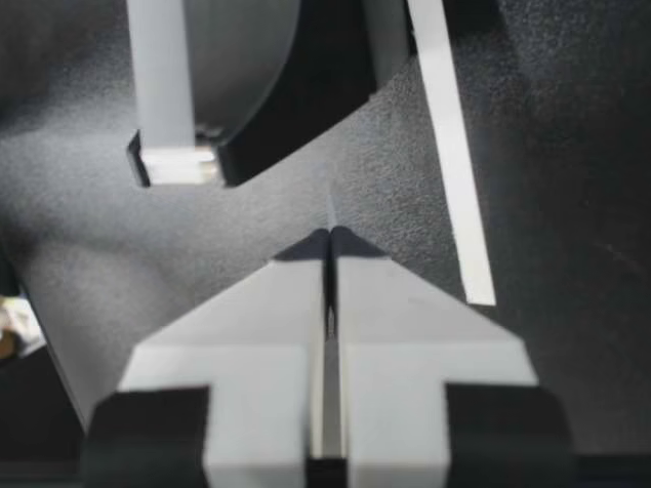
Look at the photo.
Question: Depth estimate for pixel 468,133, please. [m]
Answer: 0.17 m

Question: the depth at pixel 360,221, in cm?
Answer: 21 cm

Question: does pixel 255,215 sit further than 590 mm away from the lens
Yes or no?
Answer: no

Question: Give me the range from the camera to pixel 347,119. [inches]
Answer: 8 in

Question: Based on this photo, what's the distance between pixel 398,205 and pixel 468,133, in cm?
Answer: 3 cm

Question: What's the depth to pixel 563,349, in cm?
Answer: 18 cm

